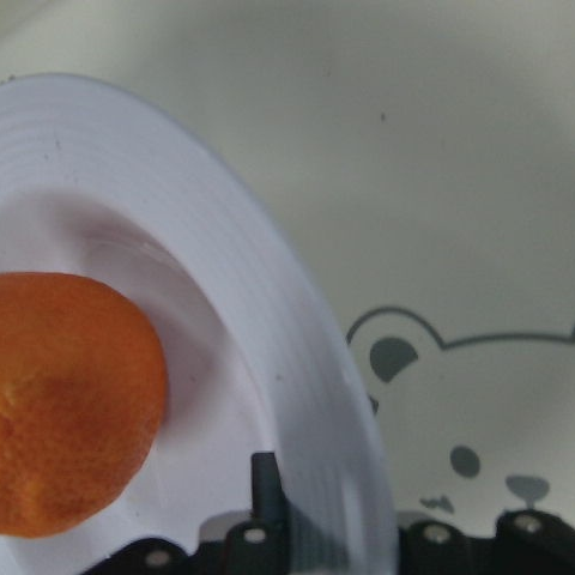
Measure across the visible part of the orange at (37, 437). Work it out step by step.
Actual span ≈ 6.9 cm
Endpoints: (37, 273), (37, 536)
Span in pixels = 536 - 273 = 263 px
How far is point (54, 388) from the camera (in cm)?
13.0
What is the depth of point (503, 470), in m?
0.17
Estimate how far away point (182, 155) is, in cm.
12.1
